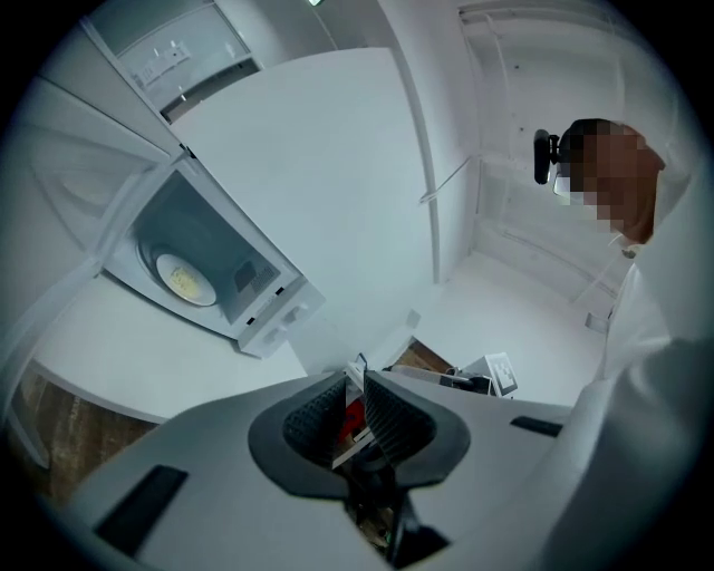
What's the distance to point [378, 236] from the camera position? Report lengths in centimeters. About 109.4 cm from the camera.
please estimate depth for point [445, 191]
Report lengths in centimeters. 125.2 cm from the camera.
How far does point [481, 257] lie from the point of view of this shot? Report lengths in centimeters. Maybe 229.6 cm.
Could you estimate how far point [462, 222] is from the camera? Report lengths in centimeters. Approximately 176.4 cm.
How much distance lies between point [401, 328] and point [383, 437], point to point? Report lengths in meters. About 2.181 m apart.
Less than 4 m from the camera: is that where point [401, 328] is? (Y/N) Y
